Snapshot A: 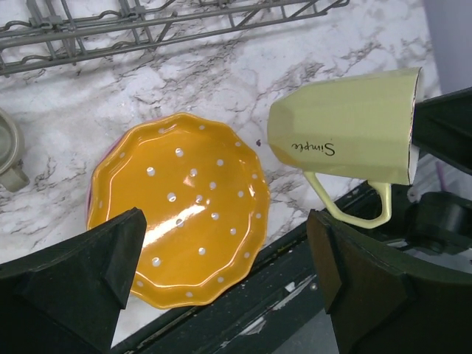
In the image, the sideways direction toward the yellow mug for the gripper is right.
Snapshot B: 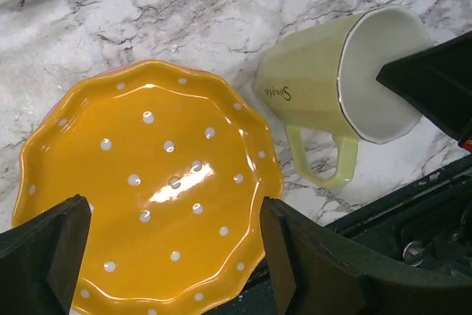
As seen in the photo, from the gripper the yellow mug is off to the right.
